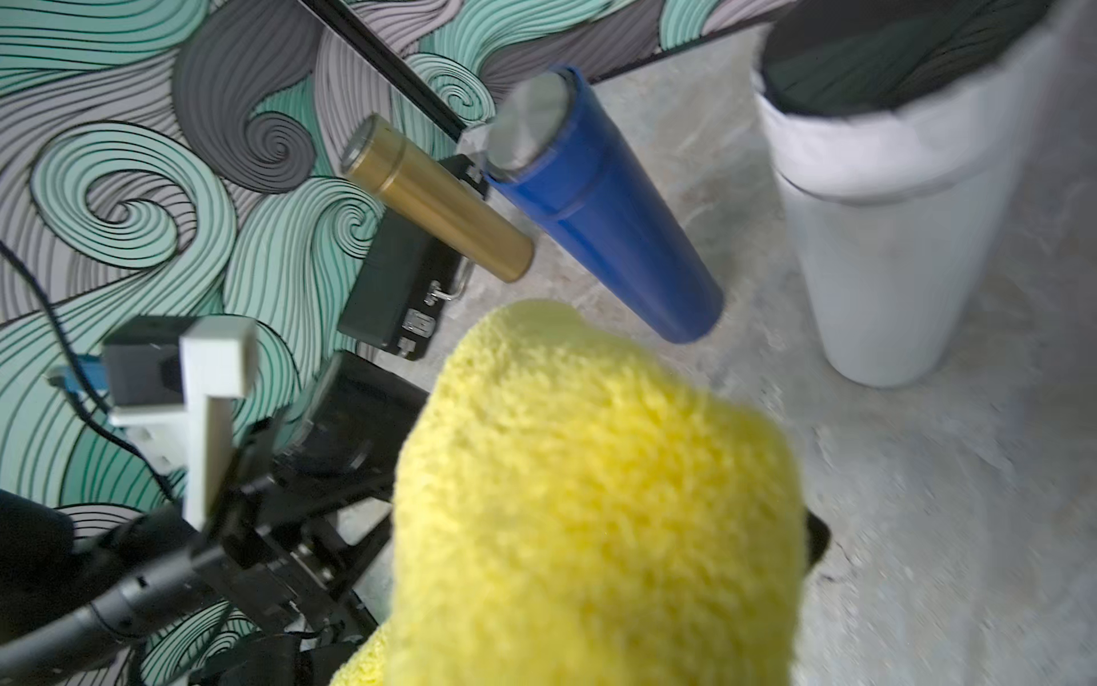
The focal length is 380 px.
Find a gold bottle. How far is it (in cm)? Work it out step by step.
Pixel: (386, 165)
Edges: (420, 226), (457, 180)
Span in the image = √((457 - 420)² + (226 - 180)²) = 59 px
Real span ≈ 6.0 cm
Depth = focal length · real span / span in the image = 380 · 6.0 / 59 = 38.6 cm
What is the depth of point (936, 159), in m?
0.096
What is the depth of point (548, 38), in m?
0.554
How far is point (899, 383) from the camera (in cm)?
24.3
